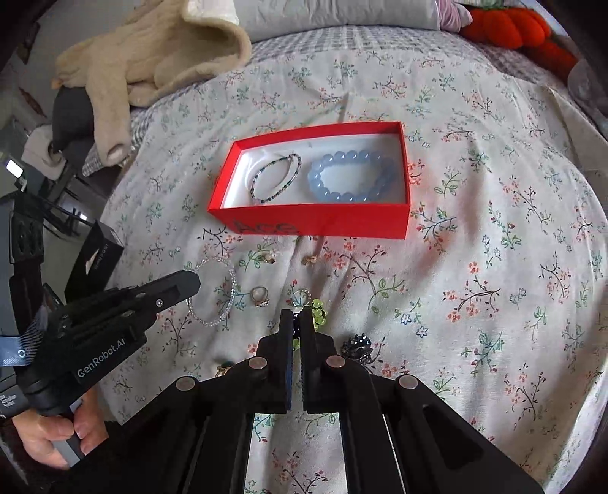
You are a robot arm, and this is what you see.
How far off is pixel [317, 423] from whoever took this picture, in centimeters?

Roughly 14.9 centimeters

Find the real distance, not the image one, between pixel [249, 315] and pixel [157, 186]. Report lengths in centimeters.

Roughly 30.0 centimeters

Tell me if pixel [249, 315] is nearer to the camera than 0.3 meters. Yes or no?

Yes

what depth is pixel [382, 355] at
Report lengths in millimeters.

Roughly 164 millimeters

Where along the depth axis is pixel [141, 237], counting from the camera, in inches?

Roughly 12.3 inches

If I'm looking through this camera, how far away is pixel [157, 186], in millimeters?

Roughly 348 millimeters

